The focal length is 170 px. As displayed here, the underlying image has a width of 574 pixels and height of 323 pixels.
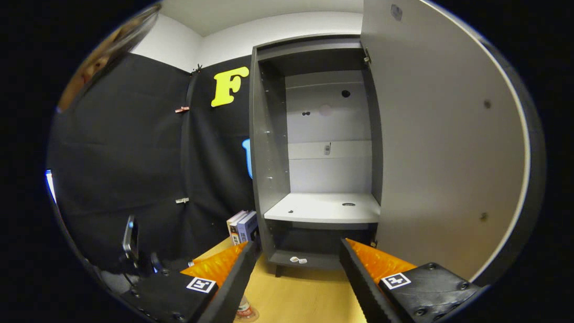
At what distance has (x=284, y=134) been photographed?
63.6 centimetres

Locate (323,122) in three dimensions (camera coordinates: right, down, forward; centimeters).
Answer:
(13.7, -16.8, 61.9)

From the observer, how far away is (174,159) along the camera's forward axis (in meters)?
0.935

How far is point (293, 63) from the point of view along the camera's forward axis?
506 millimetres

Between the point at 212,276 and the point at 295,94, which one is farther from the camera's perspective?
the point at 295,94

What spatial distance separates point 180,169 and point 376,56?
1202 millimetres

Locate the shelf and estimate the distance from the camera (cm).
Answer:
[325, 208], 48.1 cm

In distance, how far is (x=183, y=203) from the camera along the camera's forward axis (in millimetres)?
952

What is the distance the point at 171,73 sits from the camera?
2.846 ft

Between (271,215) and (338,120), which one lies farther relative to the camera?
(338,120)

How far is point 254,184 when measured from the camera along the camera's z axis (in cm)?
44.1

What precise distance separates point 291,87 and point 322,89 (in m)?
0.130

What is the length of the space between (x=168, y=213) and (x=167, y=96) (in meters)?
0.880

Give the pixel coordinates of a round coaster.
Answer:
[250,319]

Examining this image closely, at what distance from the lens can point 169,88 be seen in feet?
2.868

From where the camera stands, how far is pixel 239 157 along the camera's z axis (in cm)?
91.8

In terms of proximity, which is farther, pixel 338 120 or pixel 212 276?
pixel 338 120

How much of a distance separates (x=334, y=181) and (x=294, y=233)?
0.285 meters

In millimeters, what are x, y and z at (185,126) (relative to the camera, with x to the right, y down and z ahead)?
(-699, -282, 992)
